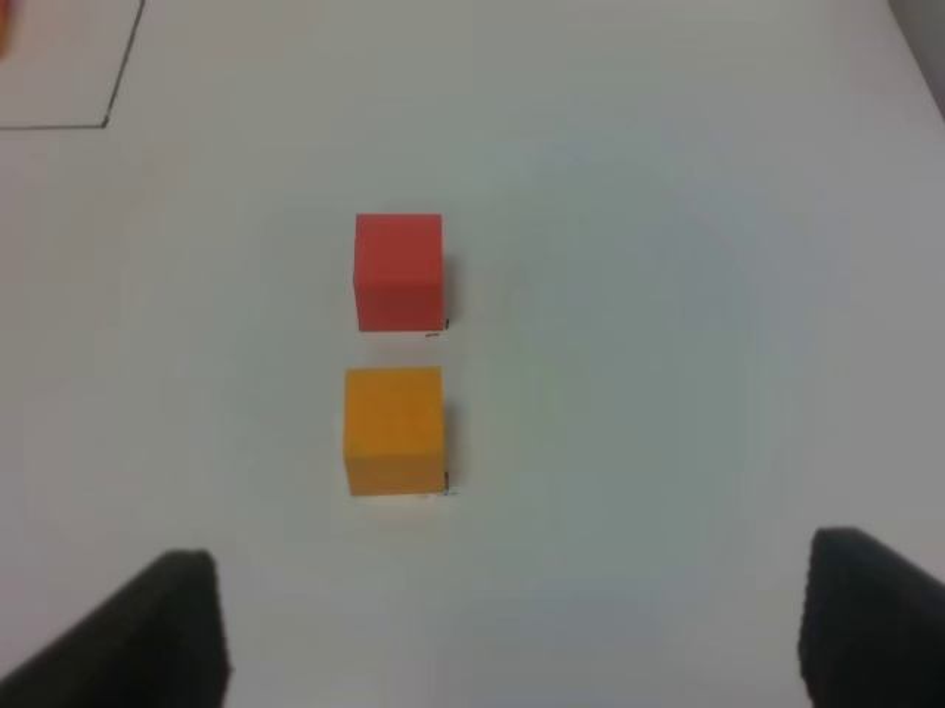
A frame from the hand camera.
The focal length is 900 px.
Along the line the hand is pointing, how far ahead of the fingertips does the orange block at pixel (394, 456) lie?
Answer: 218 millimeters.
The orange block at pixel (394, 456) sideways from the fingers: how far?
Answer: 28 millimeters to the left.
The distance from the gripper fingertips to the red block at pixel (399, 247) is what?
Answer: 312 millimeters.
